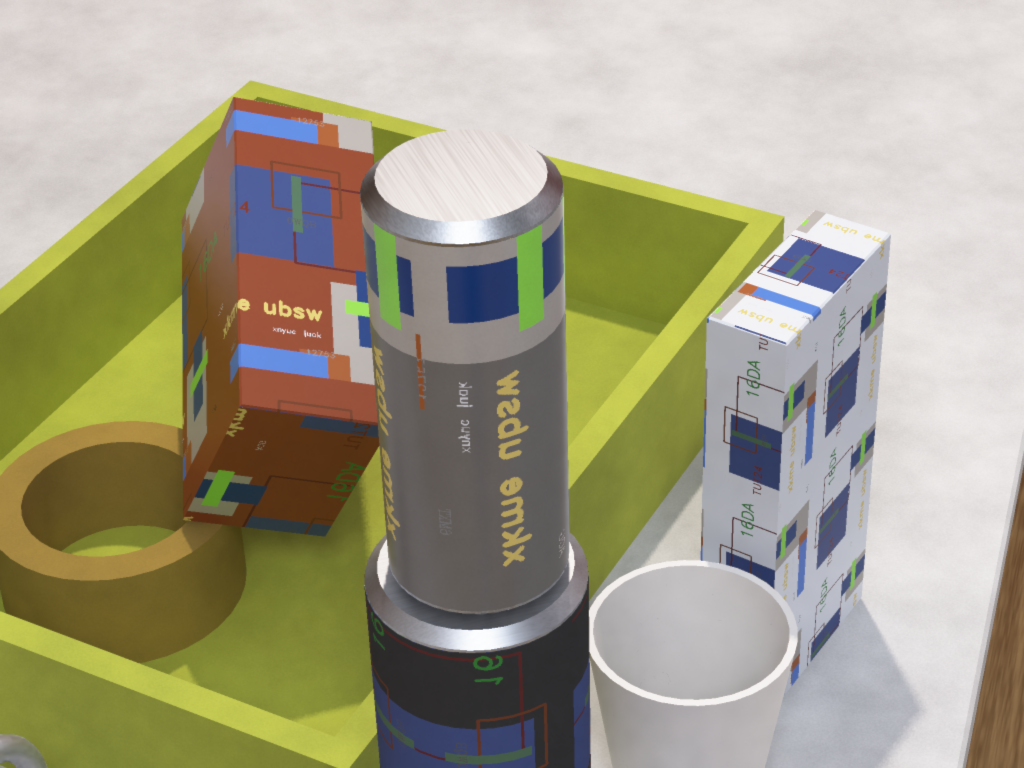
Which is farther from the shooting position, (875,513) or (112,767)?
(875,513)

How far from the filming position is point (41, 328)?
1119mm

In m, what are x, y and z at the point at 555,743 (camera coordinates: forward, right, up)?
(0.715, 0.013, -0.107)

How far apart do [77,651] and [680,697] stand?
0.778 ft

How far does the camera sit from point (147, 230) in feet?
3.862

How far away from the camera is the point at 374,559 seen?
0.709 meters

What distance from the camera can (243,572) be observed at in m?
1.039

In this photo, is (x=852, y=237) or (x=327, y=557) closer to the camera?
(x=852, y=237)

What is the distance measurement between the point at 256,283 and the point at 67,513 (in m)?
0.164

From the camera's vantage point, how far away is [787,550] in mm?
931

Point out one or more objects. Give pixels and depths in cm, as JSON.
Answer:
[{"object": "can", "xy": [470, 367], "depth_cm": 62.8}]

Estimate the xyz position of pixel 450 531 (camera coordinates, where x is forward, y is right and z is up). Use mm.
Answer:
(664, -17, -41)

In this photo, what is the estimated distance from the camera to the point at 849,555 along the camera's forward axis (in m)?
0.998

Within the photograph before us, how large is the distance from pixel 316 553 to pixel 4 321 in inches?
7.10

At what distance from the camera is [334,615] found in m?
1.026

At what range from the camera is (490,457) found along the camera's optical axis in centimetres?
64.7

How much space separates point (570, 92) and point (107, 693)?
587 mm

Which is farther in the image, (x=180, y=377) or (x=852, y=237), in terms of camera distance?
(x=180, y=377)
